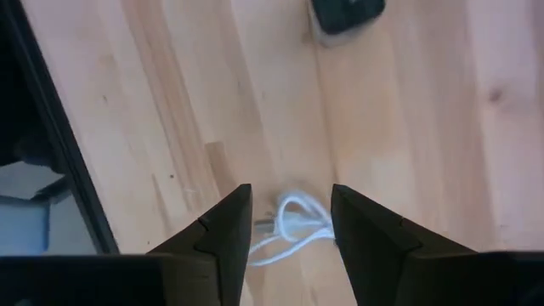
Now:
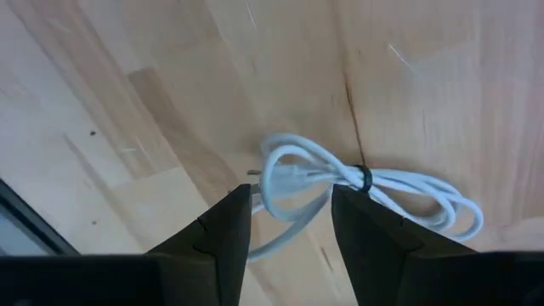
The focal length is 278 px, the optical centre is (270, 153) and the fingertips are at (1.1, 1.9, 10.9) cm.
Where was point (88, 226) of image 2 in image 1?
[143, 244]
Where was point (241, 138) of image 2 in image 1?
[266, 192]
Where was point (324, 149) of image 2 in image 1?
[318, 206]
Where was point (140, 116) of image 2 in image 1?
[205, 170]
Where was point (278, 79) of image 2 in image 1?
[293, 158]
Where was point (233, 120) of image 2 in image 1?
[263, 179]
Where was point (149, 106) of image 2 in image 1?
[212, 165]
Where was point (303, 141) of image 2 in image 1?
[304, 195]
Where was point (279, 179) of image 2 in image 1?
[287, 218]
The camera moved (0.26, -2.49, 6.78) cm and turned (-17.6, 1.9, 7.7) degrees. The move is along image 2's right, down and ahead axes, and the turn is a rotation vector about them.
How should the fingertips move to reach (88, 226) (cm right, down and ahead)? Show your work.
Same point in image 1: (143, 244)
Lens distortion: small
Corrected for the turn = (143, 244) rotated by (17.6, -1.9, -7.7) degrees = (147, 172)
Parallax in x = 147 - 88 = 59 px
Pixels from centre = 147 - 270 = -123 px
Depth = (focal length · move right - pixels from centre · move ahead) / parallax = (278 · 0.26 - (-123) · 6.78) / 59 = (72.28 - (-833.94)) / 59 = 906.22 / 59 = 15.4 cm
Right of the camera = (x - centre x) · depth / focal length = (88 - 270) · 15.4 / 278 = -10.1 cm
Down from the camera = (y - centre y) · depth / focal length = (226 - 153) · 15.4 / 278 = 4.0 cm
From the fingertips = (right, down, depth) - fingertips = (-10.1, 4.0, 15.4) - (1.1, 1.9, 10.9) = (-11.2, 2.1, 4.5) cm
Would the fingertips close on that exact spot? no
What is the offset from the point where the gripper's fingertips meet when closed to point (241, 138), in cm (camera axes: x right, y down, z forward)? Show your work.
Same point in image 1: (266, 192)
Lens distortion: small
Corrected for the turn = (266, 192) rotated by (17.6, -1.9, -7.7) degrees = (256, 107)
Parallax in y = 107 - 138 = -31 px
Pixels from centre = 107 - 153 = -46 px
Depth = (focal length · move down - pixels from centre · move ahead) / parallax = (278 · (-2.49) - (-46) · 6.78) / (-31) = (-692.22 - (-311.88)) / (-31) = -380.34 / (-31) = 12.3 cm
Right of the camera = (x - centre x) · depth / focal length = (241 - 270) · 12.3 / 278 = -1.3 cm
Down from the camera = (y - centre y) · depth / focal length = (138 - 153) · 12.3 / 278 = -0.7 cm
From the fingertips = (right, down, depth) - fingertips = (-1.3, -0.7, 12.3) - (1.1, 1.9, 10.9) = (-2.4, -2.6, 1.4) cm
Would the fingertips close on that exact spot? no
